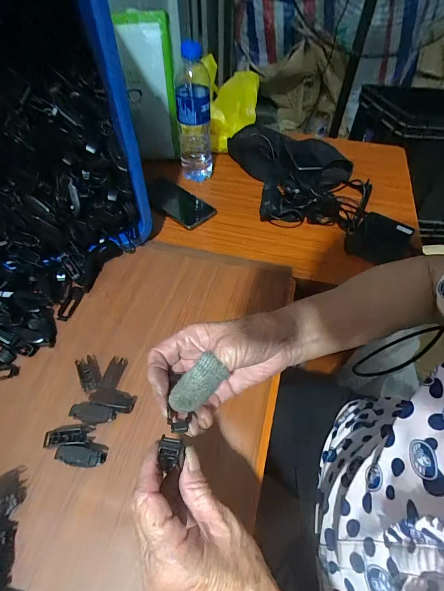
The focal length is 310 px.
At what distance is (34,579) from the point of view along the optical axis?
11.24 inches

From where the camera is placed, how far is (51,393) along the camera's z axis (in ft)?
1.296

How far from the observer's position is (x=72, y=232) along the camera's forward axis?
0.475m

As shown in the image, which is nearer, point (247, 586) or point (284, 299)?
point (247, 586)

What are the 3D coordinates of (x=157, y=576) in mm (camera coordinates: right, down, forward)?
(-37, 163, 181)

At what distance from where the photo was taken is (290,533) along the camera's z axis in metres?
0.429

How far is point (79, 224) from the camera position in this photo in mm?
481

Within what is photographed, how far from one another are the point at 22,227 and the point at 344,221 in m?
0.528

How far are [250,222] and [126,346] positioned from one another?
0.332m

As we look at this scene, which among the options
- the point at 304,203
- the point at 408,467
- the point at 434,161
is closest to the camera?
the point at 408,467

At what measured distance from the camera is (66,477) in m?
0.333

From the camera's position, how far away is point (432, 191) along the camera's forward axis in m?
1.004

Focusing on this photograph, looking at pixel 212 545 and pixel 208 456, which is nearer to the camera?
pixel 212 545

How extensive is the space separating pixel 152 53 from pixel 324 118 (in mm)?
2349

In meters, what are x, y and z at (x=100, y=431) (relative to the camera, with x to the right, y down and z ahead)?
(-0.140, 0.157, 0.361)

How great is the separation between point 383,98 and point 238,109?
0.677 meters

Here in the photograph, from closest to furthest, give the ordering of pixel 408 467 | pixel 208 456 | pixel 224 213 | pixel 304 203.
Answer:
pixel 408 467
pixel 208 456
pixel 304 203
pixel 224 213

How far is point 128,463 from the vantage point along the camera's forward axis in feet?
1.108

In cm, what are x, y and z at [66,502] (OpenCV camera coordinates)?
(-15.8, 21.1, 31.8)

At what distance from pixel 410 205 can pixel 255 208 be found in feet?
1.044

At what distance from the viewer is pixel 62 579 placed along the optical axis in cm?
28.6

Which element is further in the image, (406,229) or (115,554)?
(406,229)

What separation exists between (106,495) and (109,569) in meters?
0.060
